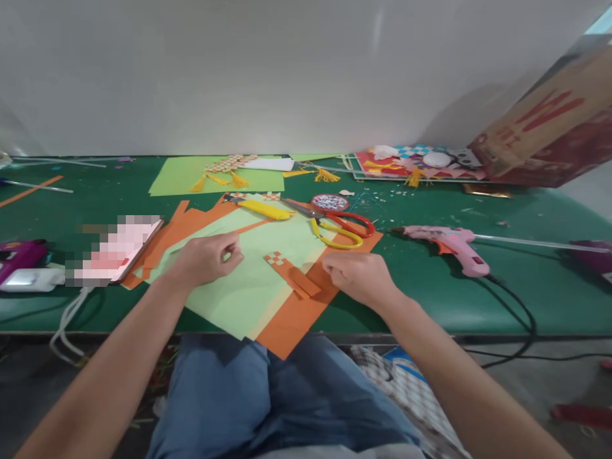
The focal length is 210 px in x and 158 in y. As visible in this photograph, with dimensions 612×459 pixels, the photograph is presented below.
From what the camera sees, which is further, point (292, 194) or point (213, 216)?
point (292, 194)

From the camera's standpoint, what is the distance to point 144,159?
514 millimetres

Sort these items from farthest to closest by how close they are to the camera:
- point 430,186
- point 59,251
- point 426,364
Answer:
point 430,186, point 59,251, point 426,364

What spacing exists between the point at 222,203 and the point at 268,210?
0.105 meters

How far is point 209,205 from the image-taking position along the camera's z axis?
0.409 m

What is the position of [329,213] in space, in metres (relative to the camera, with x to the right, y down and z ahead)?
(0.042, -0.039, 0.418)

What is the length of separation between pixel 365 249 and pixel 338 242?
0.043 metres

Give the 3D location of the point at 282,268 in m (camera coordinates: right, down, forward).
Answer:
(-0.037, 0.078, 0.318)

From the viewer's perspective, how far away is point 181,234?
34.8cm

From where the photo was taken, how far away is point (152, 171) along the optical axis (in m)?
0.479

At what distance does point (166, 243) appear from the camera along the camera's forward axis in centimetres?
32.9

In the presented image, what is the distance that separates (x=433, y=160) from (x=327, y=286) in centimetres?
48.8

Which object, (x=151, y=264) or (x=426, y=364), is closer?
(x=426, y=364)

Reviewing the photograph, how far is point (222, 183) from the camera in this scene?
46.8 centimetres

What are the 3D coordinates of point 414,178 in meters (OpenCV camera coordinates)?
(0.239, -0.154, 0.531)

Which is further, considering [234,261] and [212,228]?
[212,228]

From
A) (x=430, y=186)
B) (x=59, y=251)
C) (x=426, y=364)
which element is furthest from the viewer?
(x=430, y=186)

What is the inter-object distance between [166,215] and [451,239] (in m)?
0.504

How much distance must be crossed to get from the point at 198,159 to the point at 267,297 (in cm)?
51.9

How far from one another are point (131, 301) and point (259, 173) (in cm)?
43.1

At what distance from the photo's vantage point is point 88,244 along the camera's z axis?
29.5 cm

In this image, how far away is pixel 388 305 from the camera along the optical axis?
256 mm

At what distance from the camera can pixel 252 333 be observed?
245mm
